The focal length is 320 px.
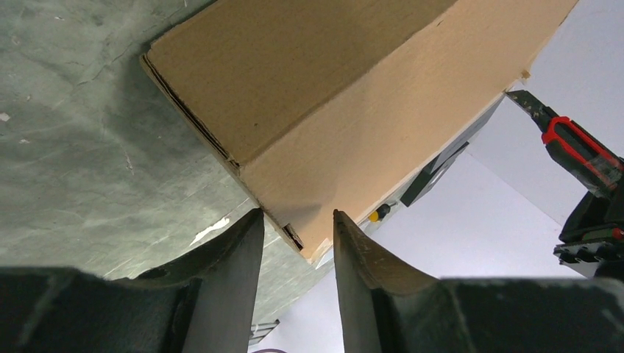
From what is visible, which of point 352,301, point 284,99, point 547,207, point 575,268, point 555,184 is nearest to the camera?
point 352,301

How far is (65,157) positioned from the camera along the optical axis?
0.12 m

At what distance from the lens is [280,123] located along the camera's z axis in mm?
100

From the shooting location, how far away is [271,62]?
0.11 meters

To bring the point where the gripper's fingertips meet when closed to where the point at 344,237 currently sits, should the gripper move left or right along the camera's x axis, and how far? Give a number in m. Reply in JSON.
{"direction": "right", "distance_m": 0.017}

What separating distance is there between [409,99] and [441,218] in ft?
2.61

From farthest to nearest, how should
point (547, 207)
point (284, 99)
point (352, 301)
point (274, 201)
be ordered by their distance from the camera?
point (547, 207)
point (274, 201)
point (284, 99)
point (352, 301)

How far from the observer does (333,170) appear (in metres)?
0.14

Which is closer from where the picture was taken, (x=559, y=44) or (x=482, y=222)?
(x=559, y=44)

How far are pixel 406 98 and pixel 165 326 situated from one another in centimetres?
12.7

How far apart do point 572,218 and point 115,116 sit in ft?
1.13

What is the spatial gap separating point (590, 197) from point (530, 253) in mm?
647

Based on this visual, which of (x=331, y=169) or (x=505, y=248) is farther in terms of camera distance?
(x=505, y=248)

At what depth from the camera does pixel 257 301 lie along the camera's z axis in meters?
0.49

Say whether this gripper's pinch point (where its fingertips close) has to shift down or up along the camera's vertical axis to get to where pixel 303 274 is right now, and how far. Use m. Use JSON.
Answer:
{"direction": "down", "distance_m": 0.162}

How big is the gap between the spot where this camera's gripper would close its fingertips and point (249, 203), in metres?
0.10

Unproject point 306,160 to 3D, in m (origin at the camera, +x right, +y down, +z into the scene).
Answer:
(-0.002, -0.007, 0.119)

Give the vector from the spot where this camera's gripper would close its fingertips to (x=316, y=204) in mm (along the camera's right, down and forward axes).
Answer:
(9, -5, 7)

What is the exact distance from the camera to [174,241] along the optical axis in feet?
0.71

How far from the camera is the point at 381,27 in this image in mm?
109

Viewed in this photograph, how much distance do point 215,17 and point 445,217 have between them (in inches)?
34.10

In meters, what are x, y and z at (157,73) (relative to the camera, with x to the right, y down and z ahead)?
(-0.053, -0.036, 0.108)

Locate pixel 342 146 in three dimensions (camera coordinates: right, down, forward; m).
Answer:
(0.013, -0.013, 0.131)

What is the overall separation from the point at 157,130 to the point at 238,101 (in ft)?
0.20

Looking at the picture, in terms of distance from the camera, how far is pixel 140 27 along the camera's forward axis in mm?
106

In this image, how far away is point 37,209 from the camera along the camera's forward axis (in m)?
0.13

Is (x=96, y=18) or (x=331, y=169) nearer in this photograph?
(x=96, y=18)
